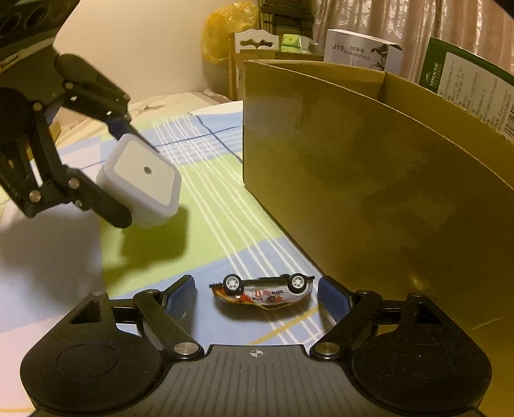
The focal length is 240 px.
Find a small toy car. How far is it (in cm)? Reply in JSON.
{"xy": [262, 290], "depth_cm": 12.8}
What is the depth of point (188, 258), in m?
0.173
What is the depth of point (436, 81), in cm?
23.4
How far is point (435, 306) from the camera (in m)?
0.067
